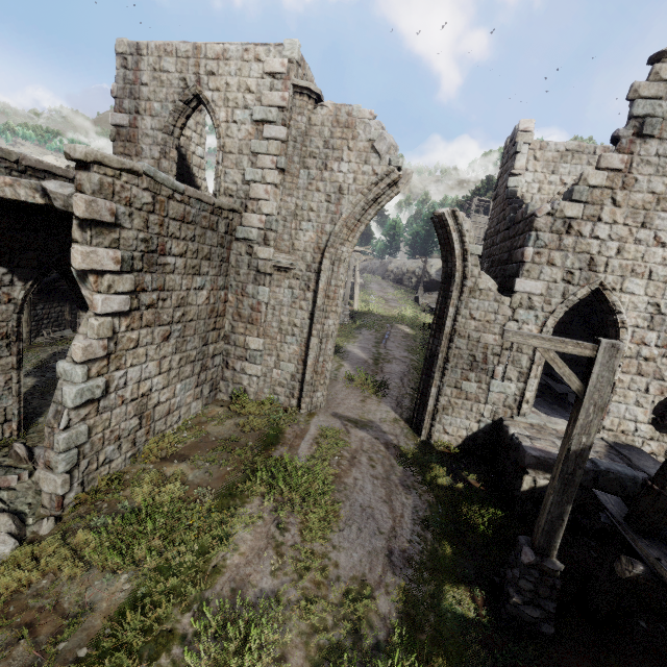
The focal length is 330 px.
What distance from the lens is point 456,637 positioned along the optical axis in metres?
5.18

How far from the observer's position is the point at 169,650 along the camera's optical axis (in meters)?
4.47

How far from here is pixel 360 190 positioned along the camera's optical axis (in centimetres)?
977

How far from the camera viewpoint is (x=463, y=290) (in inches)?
370

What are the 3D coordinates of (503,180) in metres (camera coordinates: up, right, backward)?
(6.01, 6.71, -13.12)

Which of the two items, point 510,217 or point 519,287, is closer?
point 519,287

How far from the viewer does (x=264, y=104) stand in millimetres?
9523

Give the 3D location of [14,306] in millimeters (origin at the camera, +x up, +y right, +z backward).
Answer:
(617, -7416, -7742)

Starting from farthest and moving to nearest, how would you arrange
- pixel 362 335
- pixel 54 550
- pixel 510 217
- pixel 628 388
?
pixel 362 335, pixel 510 217, pixel 628 388, pixel 54 550

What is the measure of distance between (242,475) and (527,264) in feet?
30.2

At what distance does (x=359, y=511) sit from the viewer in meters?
7.20

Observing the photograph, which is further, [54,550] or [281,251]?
[281,251]

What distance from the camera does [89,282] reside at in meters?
6.09

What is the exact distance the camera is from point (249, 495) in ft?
23.5

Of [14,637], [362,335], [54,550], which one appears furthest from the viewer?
[362,335]

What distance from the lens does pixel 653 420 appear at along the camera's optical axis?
4.99 m

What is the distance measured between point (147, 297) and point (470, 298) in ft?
27.4

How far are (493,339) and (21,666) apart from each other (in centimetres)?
1089

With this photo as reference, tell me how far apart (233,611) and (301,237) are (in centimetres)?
890

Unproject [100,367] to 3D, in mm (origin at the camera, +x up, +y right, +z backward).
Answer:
(-667, -4586, -6566)

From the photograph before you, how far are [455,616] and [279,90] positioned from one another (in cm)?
1269

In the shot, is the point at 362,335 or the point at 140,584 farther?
the point at 362,335

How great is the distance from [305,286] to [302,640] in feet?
27.0
